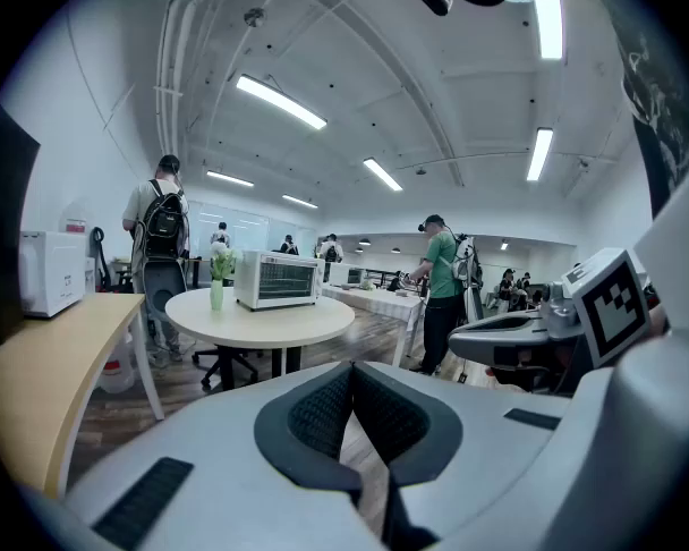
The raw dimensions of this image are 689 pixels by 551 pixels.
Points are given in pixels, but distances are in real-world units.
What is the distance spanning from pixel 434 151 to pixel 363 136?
164.6cm

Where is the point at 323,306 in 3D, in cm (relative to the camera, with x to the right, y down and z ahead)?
(-13.1, 19.3, 105.0)

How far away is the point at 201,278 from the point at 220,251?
5317mm

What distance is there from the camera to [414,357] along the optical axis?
2.018 meters

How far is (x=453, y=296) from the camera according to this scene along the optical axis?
1.417 metres

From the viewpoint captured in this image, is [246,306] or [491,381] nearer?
[246,306]

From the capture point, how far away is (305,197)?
20.579ft

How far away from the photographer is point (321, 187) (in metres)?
6.203

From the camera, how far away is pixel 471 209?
3854 millimetres

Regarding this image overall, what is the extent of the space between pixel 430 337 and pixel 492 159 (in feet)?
13.429

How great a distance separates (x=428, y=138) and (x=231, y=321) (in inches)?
171.10

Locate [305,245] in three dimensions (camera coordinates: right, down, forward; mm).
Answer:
(-1516, -1167, 6537)

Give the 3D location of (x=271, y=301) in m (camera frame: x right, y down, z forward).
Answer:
(-0.356, 0.123, 0.799)

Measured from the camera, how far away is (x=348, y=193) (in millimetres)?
6014

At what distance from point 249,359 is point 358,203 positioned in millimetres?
5674

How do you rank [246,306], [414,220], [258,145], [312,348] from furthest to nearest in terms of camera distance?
[414,220] > [258,145] > [312,348] > [246,306]

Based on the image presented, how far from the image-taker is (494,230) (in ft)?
11.683

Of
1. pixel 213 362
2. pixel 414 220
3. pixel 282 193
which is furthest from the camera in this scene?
pixel 282 193

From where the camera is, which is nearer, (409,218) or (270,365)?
(270,365)

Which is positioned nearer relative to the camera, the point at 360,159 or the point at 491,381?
the point at 491,381

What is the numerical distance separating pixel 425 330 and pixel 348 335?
1.331m

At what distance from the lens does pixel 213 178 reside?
4.084 metres

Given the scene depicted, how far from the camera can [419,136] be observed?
2.818 m
